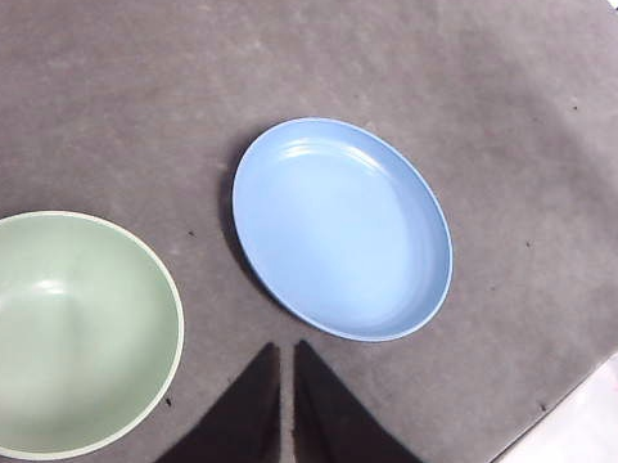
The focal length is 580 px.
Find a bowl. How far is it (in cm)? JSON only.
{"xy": [45, 331], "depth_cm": 36.2}
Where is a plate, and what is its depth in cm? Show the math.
Location: (342, 226)
Endpoints: (252, 141), (429, 319)
Span in the image = sqrt((429 - 252)**2 + (319 - 141)**2) = 251 px
Physical span ~ 20.0 cm
Depth = focal length * physical span / span in the image = 580 * 20.0 / 251 = 46.2 cm
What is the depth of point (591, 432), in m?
0.51
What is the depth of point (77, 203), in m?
0.41
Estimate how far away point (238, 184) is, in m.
0.45
